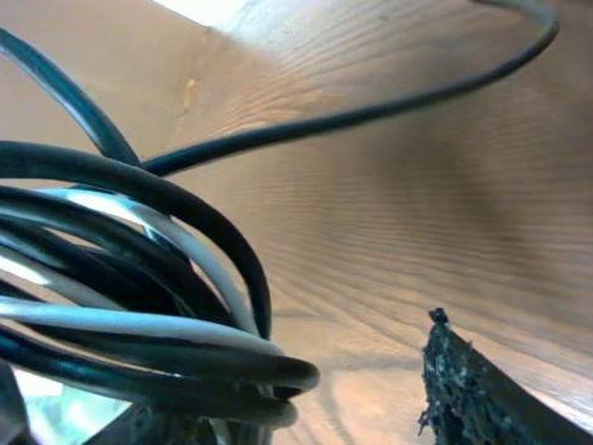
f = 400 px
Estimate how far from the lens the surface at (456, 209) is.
206mm
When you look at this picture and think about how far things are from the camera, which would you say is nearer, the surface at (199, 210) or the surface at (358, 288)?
The surface at (199, 210)
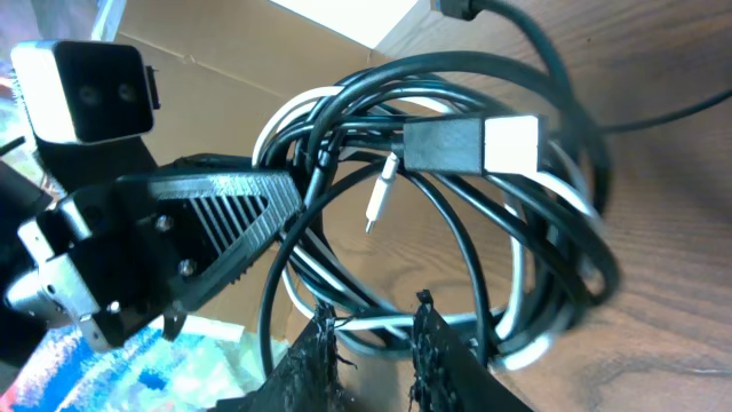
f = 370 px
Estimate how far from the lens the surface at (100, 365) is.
827mm
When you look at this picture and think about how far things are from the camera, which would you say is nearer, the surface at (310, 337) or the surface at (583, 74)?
The surface at (310, 337)
